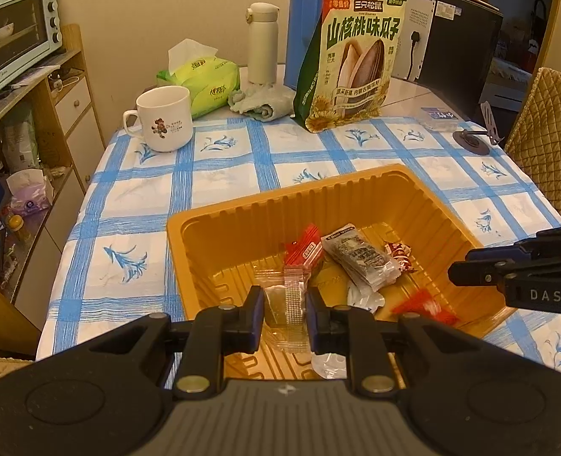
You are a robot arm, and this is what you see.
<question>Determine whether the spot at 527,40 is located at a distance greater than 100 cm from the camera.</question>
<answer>Yes.</answer>
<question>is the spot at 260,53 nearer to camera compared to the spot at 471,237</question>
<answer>No.</answer>
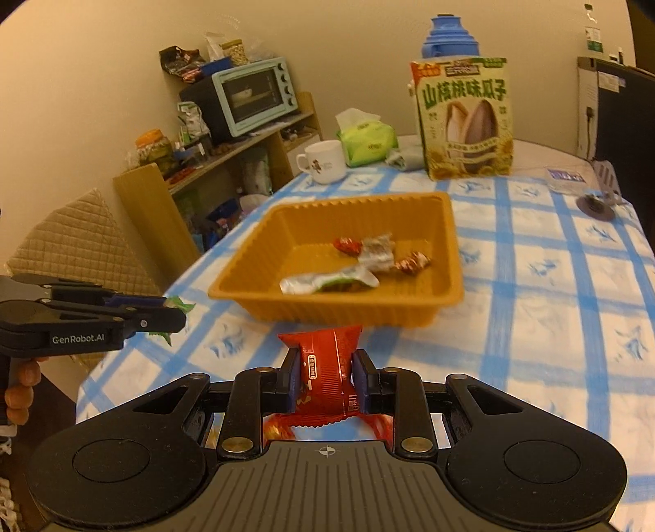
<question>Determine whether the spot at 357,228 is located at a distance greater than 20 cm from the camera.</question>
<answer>Yes.</answer>
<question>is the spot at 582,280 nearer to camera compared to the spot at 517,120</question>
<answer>Yes.</answer>
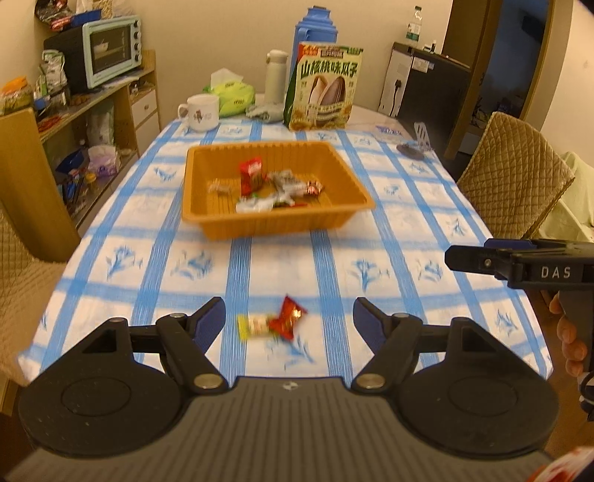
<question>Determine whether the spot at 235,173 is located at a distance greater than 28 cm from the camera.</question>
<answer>Yes.</answer>
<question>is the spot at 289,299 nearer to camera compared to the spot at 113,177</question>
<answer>Yes.</answer>
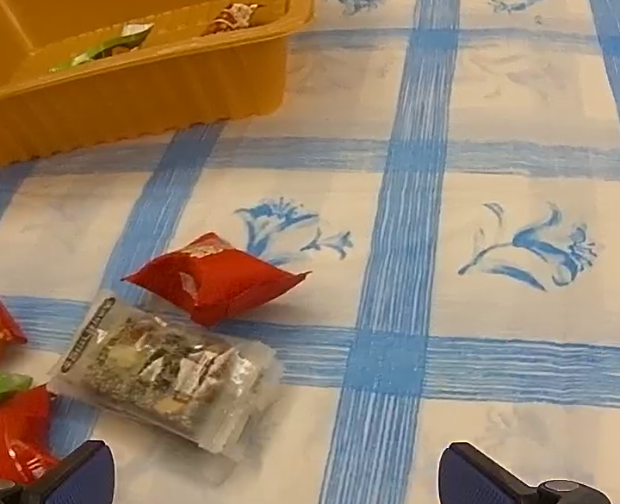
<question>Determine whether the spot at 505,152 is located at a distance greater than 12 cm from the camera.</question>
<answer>Yes.</answer>
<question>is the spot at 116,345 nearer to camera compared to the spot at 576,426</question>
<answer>No.</answer>
